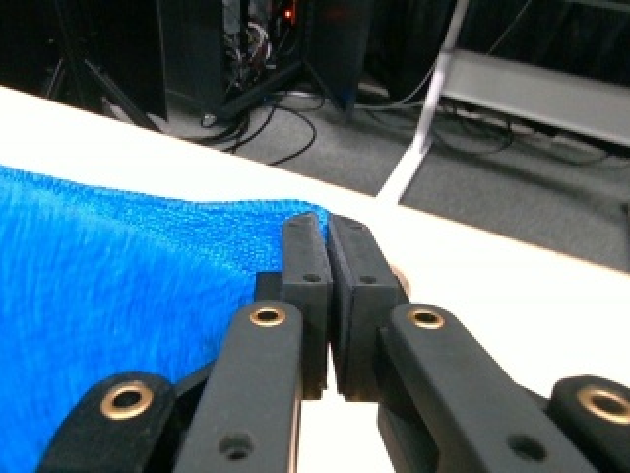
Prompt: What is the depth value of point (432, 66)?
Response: roughly 169.8 centimeters

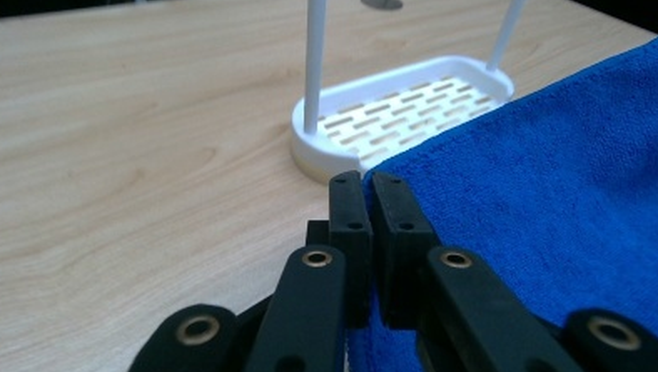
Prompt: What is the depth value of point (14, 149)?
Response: roughly 20.8 centimeters

